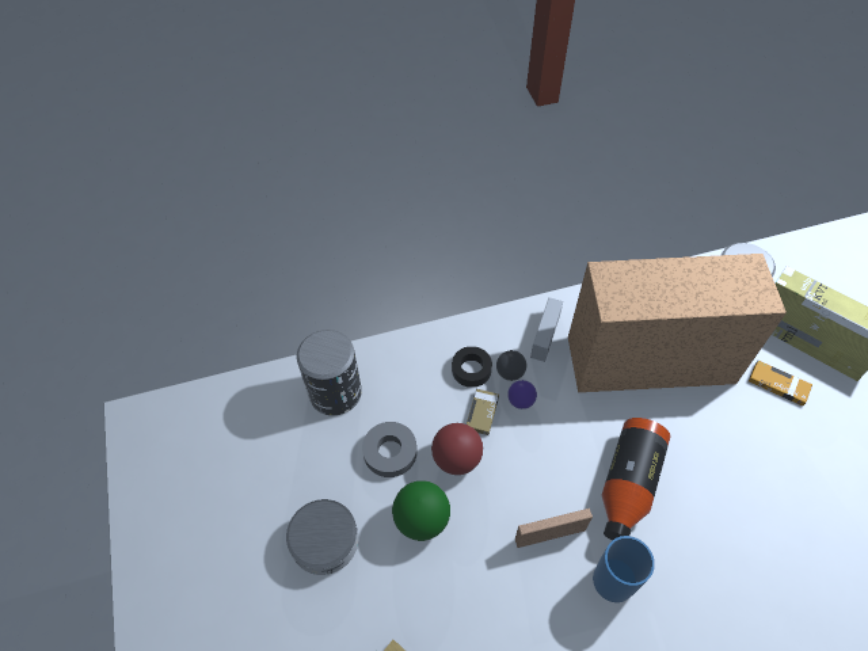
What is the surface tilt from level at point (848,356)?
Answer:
90°
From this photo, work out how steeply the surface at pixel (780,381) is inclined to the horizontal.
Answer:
1°
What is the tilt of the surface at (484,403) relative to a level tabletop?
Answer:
0°
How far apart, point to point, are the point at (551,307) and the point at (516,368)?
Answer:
12 cm
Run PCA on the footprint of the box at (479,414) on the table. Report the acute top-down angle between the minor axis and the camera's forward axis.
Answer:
74°
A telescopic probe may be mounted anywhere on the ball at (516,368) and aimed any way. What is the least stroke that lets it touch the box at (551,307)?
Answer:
2 cm
